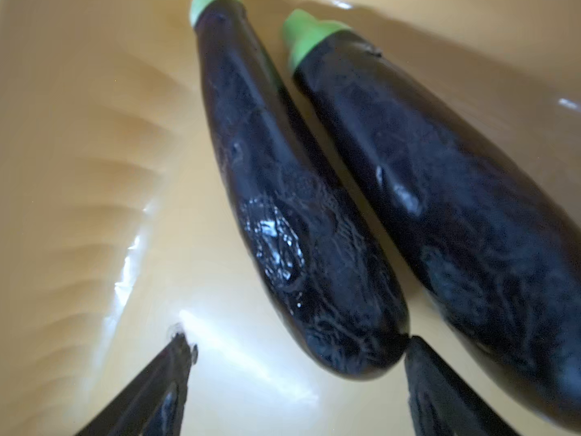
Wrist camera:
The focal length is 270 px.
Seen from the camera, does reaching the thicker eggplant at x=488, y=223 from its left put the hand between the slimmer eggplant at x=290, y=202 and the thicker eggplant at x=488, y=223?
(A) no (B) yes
(B)

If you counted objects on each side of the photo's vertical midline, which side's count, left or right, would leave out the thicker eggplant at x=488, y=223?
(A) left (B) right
(A)

